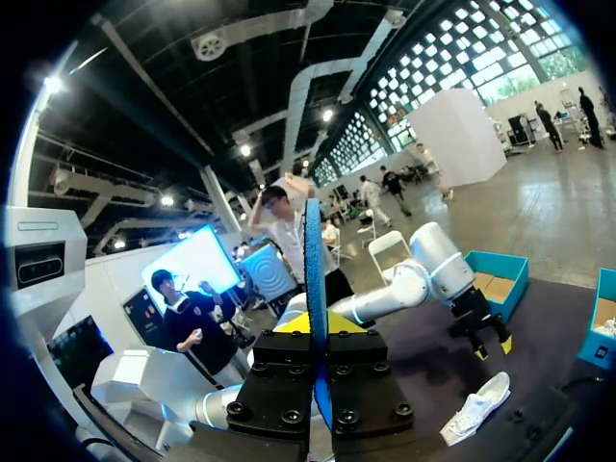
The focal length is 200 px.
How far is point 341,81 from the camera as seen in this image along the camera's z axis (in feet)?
16.78

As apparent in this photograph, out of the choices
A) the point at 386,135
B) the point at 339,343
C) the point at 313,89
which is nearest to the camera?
the point at 339,343

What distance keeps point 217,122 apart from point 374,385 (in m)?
6.37

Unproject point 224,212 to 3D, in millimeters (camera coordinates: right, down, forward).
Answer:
(-3128, -789, 5996)

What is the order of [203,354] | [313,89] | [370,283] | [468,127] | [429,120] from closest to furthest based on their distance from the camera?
[203,354] < [370,283] < [468,127] < [429,120] < [313,89]

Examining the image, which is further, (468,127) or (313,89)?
(313,89)

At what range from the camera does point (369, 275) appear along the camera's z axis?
11.228 feet

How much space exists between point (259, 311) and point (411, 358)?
4285 mm

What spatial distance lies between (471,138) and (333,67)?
13.843 feet

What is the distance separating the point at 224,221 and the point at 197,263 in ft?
15.71

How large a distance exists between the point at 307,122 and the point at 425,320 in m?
7.68

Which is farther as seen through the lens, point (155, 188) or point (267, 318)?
point (155, 188)

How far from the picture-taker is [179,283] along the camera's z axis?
1661 mm

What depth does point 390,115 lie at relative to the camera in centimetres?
623.1

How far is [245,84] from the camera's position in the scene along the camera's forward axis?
3.77 metres

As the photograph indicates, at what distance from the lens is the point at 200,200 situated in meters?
6.67

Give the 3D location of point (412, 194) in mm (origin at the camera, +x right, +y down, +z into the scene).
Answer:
(3279, -1508, 6703)

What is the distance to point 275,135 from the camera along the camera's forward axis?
21.804 ft

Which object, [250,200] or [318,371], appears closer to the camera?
[318,371]

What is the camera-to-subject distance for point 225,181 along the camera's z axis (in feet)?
22.07

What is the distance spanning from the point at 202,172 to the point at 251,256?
4.42m

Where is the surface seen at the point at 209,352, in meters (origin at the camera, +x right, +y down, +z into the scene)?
(-0.911, 0.943, 1.263)

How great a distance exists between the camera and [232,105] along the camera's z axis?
168.21 inches
